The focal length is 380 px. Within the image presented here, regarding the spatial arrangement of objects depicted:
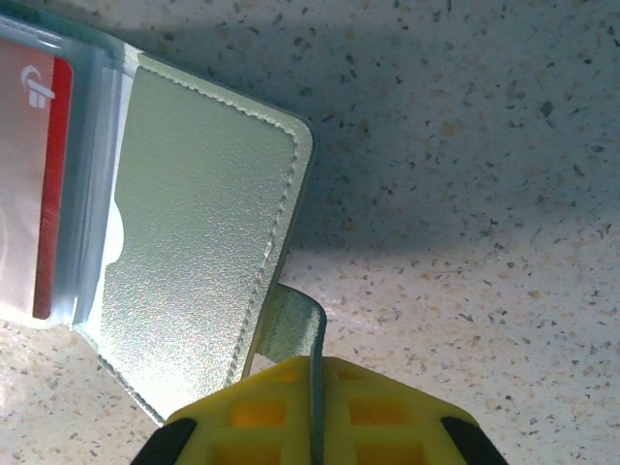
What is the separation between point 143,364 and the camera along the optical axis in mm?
120

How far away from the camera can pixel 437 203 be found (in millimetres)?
117

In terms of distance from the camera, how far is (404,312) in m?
0.13

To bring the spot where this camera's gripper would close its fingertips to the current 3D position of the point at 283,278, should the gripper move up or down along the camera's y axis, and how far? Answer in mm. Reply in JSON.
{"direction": "up", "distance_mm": 20}

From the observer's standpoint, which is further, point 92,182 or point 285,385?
point 92,182

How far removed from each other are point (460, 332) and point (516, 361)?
2.3 cm

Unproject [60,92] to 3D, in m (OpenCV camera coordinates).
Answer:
(-0.073, -0.042, 0.108)

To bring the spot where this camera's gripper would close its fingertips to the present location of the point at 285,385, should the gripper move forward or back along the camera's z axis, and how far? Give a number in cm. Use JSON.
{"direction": "back", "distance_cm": 1.7}

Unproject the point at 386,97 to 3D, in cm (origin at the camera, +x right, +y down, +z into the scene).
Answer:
(2.1, -4.0, 10.8)

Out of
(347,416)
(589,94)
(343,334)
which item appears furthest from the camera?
(343,334)

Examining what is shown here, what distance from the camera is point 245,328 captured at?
101mm

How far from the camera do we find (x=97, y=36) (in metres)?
0.11

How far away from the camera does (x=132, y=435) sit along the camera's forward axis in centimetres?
16.1

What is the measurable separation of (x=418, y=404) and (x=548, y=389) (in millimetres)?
98

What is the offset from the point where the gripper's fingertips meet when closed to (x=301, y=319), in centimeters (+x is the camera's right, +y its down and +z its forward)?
(-0.4, -1.3, 0.8)

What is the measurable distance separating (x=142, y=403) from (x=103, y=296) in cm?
3.7

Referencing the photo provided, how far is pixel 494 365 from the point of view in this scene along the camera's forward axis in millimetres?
133

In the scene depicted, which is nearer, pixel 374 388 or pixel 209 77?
pixel 374 388

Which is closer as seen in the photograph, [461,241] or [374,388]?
[374,388]

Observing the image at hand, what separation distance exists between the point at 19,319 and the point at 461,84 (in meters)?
0.17

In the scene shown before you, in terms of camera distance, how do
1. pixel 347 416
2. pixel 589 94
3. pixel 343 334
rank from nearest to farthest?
pixel 347 416
pixel 589 94
pixel 343 334

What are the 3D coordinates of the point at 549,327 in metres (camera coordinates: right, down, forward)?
(0.080, 0.031, 0.127)

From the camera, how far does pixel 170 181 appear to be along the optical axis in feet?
0.35

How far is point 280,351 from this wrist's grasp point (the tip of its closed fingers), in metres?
0.02

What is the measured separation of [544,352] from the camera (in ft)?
0.43

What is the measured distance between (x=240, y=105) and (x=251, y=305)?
51mm

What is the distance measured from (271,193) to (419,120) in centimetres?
5.0
